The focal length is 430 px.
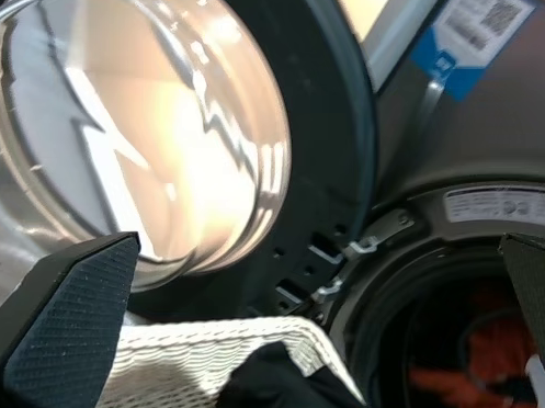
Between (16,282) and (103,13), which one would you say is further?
(16,282)

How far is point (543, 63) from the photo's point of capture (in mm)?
256

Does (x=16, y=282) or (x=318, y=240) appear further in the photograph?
(x=16, y=282)

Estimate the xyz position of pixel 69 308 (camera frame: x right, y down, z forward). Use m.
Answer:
(-0.037, 0.019, 0.078)

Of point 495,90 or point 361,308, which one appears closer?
point 495,90

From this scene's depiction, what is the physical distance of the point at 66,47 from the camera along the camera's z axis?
32.8 cm

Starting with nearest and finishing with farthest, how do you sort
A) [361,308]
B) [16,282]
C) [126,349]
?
1. [126,349]
2. [361,308]
3. [16,282]

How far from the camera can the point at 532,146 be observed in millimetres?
269

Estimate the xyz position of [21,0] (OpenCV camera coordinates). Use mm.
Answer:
(-172, -139, 292)

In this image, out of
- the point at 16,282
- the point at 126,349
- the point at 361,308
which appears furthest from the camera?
the point at 16,282

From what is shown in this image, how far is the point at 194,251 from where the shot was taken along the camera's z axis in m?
0.360

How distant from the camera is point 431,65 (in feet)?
1.017

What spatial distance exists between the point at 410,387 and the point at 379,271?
14.4 cm

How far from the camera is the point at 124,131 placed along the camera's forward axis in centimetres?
35.5

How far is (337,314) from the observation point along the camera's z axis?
0.413 metres

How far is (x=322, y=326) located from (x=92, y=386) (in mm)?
363

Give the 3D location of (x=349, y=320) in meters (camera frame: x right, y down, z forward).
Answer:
(0.073, 0.111, 0.407)

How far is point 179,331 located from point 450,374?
262mm

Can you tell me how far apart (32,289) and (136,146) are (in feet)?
0.971

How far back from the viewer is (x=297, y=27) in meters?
0.276

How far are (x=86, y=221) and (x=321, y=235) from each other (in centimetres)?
23.7

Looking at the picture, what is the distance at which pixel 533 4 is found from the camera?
0.257 meters

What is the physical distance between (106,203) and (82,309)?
0.349 meters
